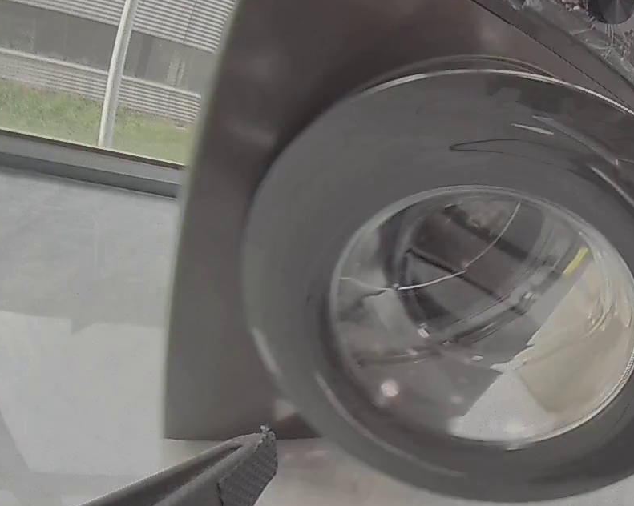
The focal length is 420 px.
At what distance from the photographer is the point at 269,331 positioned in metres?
0.443

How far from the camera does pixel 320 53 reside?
309 millimetres

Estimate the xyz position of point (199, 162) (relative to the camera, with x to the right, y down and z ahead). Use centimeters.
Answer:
(-10.1, -7.5, 35.8)

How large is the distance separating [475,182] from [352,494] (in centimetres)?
60.1

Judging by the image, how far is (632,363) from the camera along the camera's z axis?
301mm

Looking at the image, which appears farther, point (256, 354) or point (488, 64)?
point (256, 354)

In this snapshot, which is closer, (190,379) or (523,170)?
(523,170)

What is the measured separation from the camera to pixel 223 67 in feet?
1.011

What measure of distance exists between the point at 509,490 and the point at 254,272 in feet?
1.146

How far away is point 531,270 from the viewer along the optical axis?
1.796 feet

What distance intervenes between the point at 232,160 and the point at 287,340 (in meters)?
0.192

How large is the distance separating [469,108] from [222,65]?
0.187 metres

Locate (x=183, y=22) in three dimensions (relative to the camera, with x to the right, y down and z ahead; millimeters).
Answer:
(-340, -521, 920)

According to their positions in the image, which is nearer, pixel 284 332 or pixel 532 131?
pixel 532 131

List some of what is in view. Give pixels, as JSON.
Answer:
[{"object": "door", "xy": [490, 279]}]

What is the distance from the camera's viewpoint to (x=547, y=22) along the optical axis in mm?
294

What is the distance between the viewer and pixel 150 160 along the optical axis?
1.145 meters

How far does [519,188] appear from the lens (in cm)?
28.1
